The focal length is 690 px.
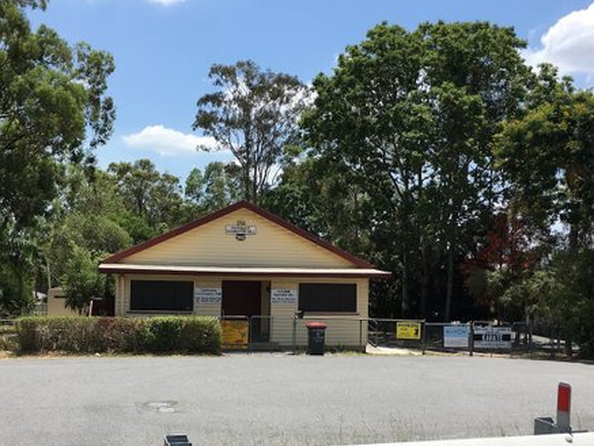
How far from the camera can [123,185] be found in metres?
71.6

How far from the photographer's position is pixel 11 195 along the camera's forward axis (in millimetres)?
26252

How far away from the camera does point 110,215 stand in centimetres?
5113

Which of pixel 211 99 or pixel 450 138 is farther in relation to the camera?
pixel 211 99

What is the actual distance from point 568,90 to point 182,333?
22500mm

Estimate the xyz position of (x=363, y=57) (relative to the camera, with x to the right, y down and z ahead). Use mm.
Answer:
(3352, -8348, 35352)

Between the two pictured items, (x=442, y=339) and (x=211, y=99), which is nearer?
(x=442, y=339)

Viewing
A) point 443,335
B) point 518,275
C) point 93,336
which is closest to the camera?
point 93,336

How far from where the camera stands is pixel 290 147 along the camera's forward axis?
42.5m

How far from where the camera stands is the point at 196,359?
17.6m

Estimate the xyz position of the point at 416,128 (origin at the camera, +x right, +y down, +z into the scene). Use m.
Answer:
(5.59, -4.42, 32.87)

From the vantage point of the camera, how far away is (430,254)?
36.9m

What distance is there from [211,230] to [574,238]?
45.3 feet

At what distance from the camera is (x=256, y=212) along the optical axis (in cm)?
2599

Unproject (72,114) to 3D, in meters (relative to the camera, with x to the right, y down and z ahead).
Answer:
(-8.53, -4.11, 26.00)

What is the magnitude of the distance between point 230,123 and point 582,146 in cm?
2956

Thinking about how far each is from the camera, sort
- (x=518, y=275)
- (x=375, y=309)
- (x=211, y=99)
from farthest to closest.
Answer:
(x=211, y=99) > (x=375, y=309) > (x=518, y=275)

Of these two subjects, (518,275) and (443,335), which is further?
(518,275)

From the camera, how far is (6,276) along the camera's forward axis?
31.2m

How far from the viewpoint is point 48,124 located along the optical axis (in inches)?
1023

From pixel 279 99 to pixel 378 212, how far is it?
15.9m

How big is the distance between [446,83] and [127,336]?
2053 cm

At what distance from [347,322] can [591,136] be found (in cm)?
1044
